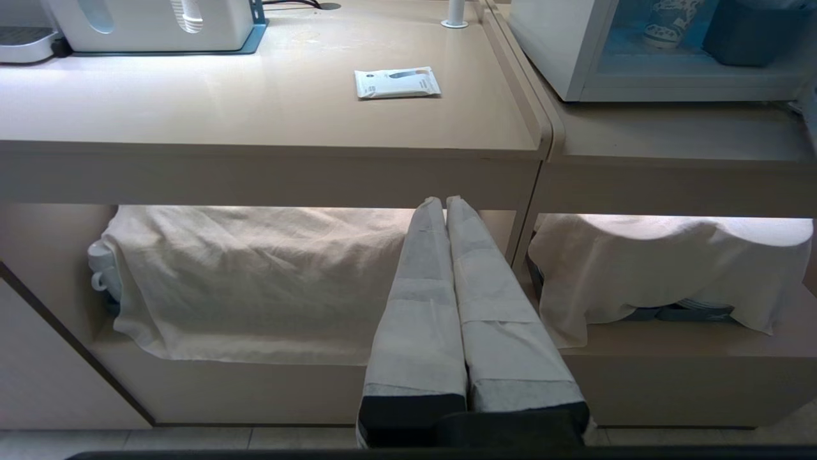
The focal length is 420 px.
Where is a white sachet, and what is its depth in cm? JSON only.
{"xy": [398, 82], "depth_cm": 64.9}
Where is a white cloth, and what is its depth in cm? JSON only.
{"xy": [256, 283], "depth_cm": 85.3}
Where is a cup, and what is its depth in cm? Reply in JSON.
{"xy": [673, 18], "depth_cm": 61.4}
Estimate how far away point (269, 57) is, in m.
0.725
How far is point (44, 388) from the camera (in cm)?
95.0
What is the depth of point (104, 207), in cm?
88.3
